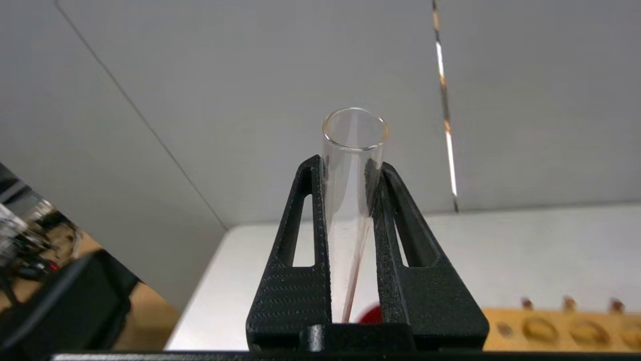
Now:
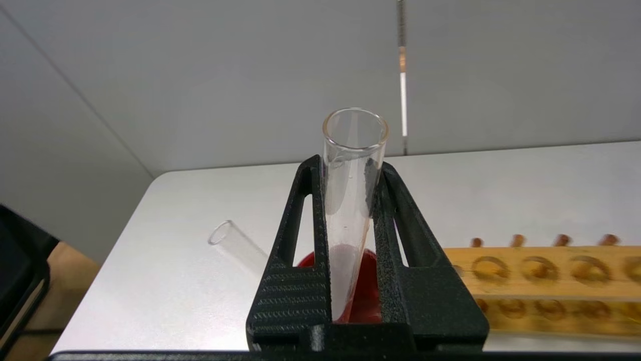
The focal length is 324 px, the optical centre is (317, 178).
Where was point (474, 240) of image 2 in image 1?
[524, 302]
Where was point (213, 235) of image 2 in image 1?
hidden
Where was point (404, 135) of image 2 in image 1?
[454, 193]
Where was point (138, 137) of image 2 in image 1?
[218, 195]
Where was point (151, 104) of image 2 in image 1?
[231, 170]
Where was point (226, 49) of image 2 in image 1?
[295, 127]
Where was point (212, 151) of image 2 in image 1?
[279, 207]
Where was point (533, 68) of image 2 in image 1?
[576, 135]
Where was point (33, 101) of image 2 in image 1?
[142, 168]
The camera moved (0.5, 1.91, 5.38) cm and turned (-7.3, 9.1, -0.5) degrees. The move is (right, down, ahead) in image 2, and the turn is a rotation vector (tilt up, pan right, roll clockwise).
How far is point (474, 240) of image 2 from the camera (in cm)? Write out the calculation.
Same point in image 1: (524, 302)
Lens distortion: small
With the camera's turn undone = (524, 302) rotated by (7.3, -9.1, 0.5) degrees = (451, 250)
Shift in x = 451 − 474 = -23 px
Pixels from centre = 451 − 317 = 134 px
Depth = (focal length × move right − pixels from centre × move ahead) / shift = (324 × 0.5 − 134 × 5.38) / (-23) = (162 − 720.92) / (-23) = -558.92 / (-23) = 24.3 cm
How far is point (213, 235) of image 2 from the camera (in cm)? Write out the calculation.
Same point in image 1: hidden, so can't triangulate
Depth ≈ 41.2 cm
